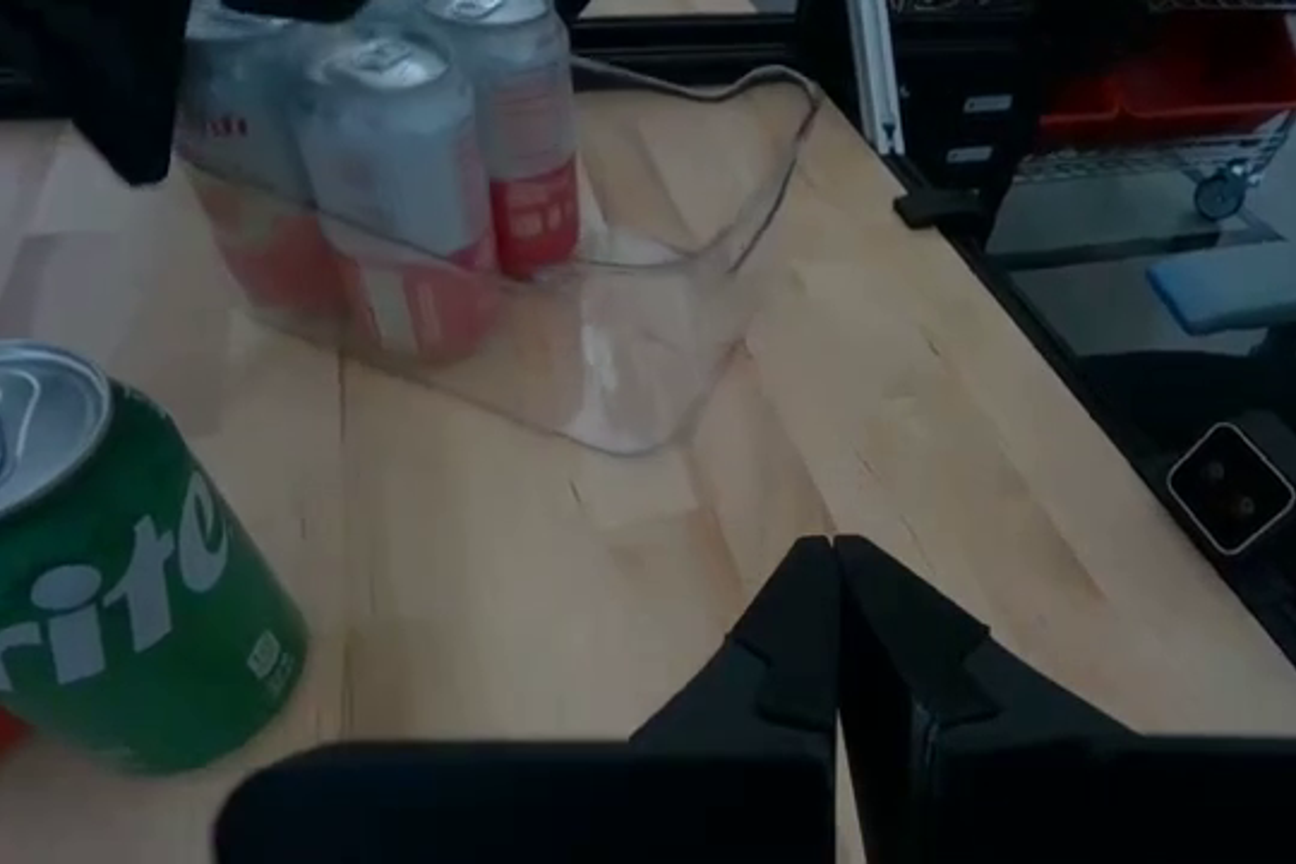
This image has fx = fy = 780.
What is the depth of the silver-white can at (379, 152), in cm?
26.9
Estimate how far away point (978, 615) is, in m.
0.299
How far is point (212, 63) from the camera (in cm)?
25.6
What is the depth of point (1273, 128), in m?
2.131
